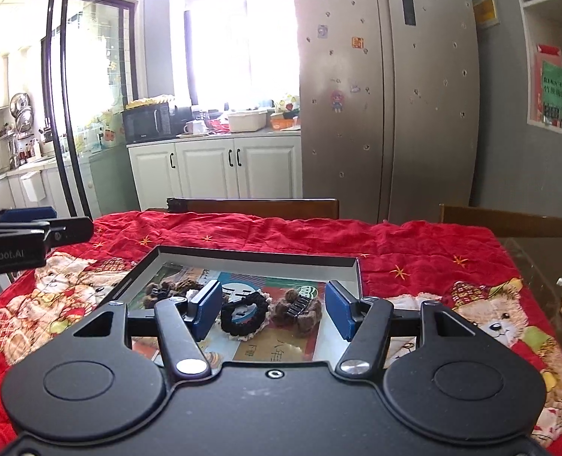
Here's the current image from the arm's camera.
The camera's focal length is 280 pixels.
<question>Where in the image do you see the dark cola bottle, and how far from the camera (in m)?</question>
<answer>There isn't a dark cola bottle in this view.</answer>
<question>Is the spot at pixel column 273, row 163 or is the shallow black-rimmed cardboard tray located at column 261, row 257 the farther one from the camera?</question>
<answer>For the spot at pixel column 273, row 163 versus the shallow black-rimmed cardboard tray located at column 261, row 257, the deeper object is the spot at pixel column 273, row 163.</answer>
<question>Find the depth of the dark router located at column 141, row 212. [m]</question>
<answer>This photo doesn't show any dark router.</answer>
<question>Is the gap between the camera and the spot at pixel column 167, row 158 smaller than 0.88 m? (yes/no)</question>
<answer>No</answer>
